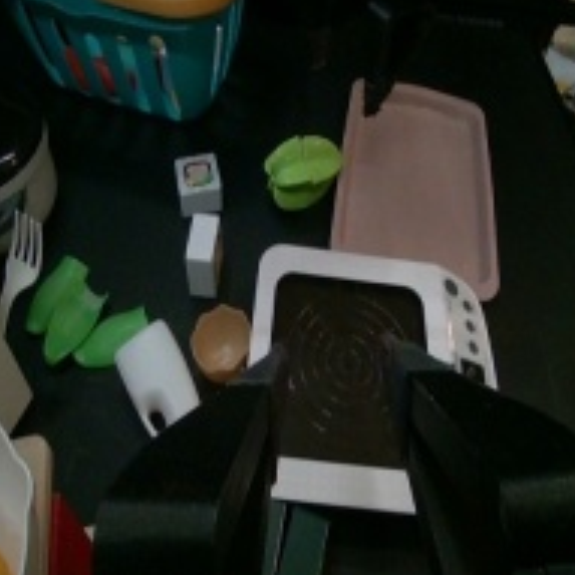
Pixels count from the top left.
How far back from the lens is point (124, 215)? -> Roughly 45.4 cm
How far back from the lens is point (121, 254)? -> Roughly 43.3 cm
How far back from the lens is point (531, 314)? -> Roughly 43.3 cm
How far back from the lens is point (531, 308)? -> Roughly 43.7 cm
